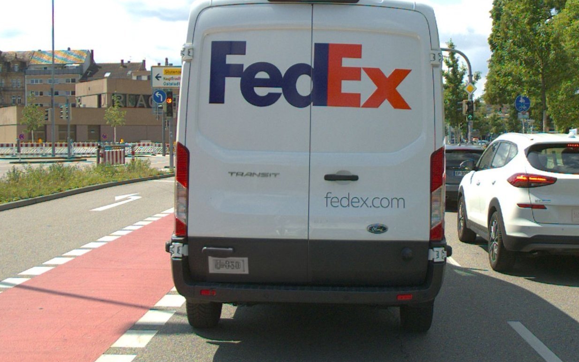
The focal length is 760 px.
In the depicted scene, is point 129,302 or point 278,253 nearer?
point 278,253

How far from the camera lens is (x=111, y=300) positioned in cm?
735

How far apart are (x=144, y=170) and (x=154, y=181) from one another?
3.41 feet

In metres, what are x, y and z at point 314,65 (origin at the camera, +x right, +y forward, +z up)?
(0.18, 5.22, 0.76)

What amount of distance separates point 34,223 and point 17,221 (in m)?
0.42

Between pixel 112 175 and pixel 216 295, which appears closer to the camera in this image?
pixel 216 295

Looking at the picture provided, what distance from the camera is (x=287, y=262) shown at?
5.27 m

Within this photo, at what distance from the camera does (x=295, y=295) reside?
5.18 m

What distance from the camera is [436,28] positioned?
17.4 ft

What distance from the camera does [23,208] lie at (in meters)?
16.2

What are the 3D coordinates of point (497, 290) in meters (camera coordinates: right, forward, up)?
(2.18, 7.89, -1.10)

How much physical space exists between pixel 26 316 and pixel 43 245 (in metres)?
4.40

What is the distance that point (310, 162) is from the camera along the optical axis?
17.2ft

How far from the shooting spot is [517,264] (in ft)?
29.8

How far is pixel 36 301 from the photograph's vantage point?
730cm

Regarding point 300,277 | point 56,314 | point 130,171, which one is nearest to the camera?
point 300,277

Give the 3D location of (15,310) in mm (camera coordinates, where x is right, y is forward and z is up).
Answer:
(-2441, 6979, -1099)

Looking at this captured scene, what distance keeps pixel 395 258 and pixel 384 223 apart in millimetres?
238

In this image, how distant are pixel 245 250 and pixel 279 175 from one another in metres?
0.54

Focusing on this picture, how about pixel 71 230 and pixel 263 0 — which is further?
pixel 71 230

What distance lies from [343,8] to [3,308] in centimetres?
412

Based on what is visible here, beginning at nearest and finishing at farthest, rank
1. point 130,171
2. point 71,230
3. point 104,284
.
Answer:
point 104,284 < point 71,230 < point 130,171

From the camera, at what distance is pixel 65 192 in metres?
19.2
